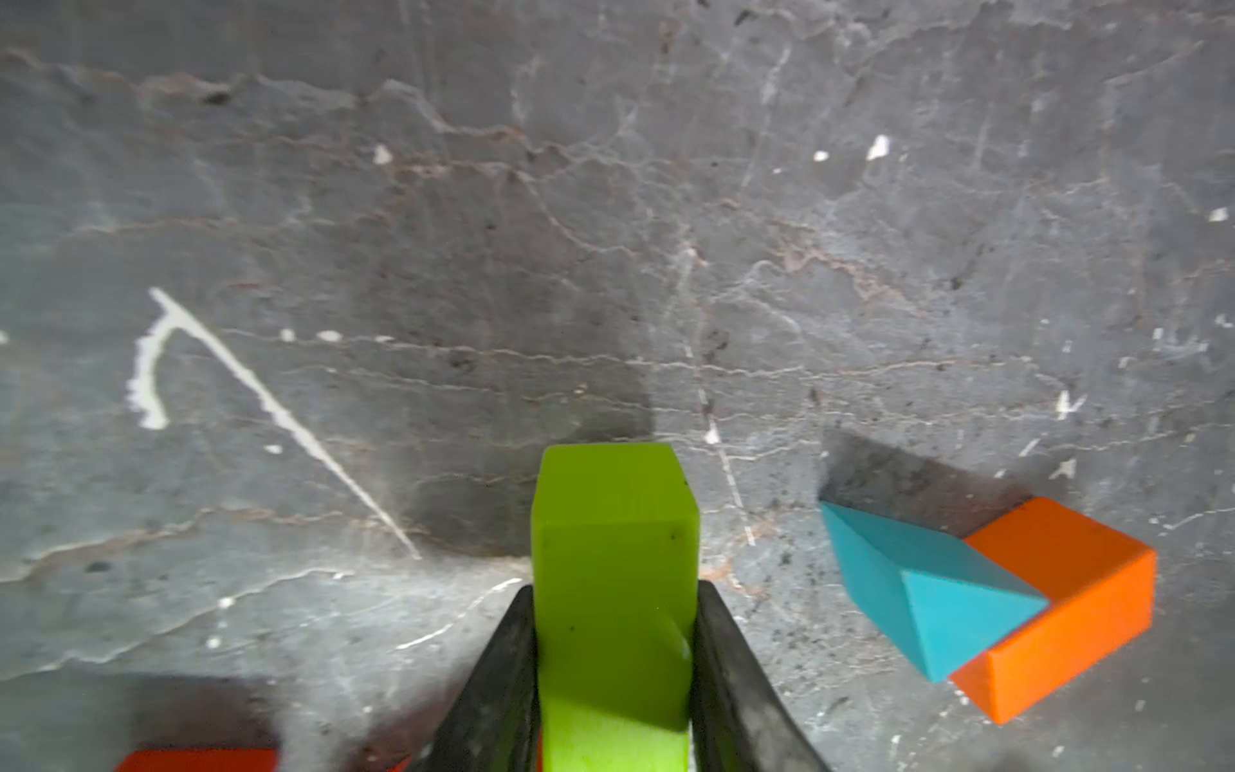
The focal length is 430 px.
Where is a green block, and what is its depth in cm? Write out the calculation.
Position in the image: (615, 510)
Opposite edges: (534, 607), (696, 607)
Size in the image = 696 − 534 = 162 px
Real size ≈ 2.9 cm
Depth = focal length × real size / size in the image = 430 × 2.9 / 162 = 7.7 cm
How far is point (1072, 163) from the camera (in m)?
0.121
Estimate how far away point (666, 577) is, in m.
0.075
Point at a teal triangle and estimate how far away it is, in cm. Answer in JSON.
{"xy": [928, 588], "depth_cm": 10.2}
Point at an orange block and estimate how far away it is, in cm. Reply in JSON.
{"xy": [1087, 564], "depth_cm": 12.4}
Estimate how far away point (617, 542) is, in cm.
7.3
